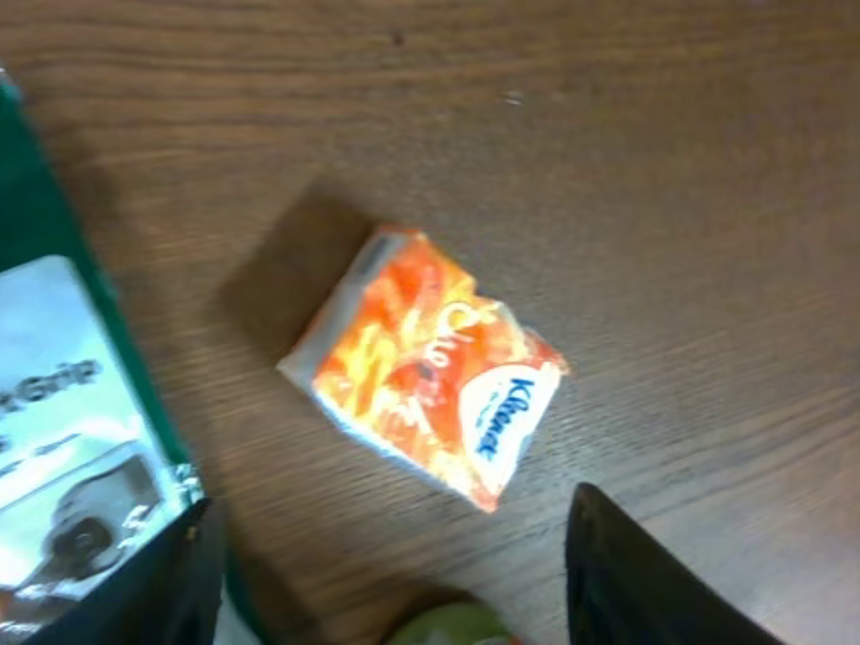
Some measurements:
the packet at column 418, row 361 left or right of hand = right
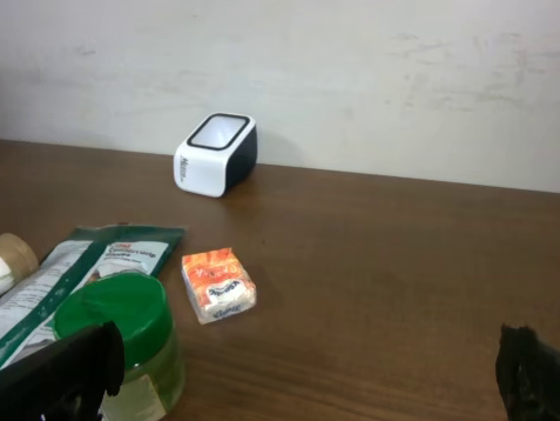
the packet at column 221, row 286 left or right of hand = left
